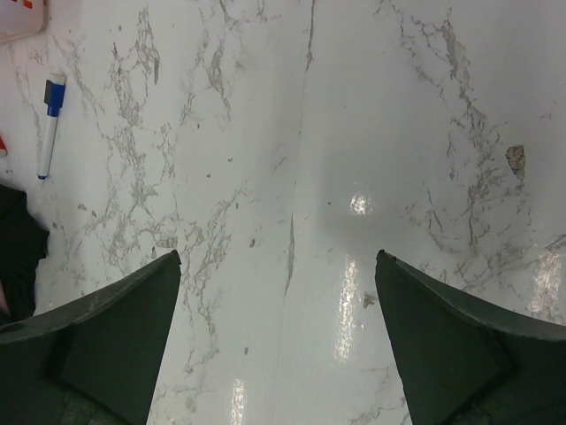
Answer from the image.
* **fingertips → the cloth near (22,236) (inches):** 14.8
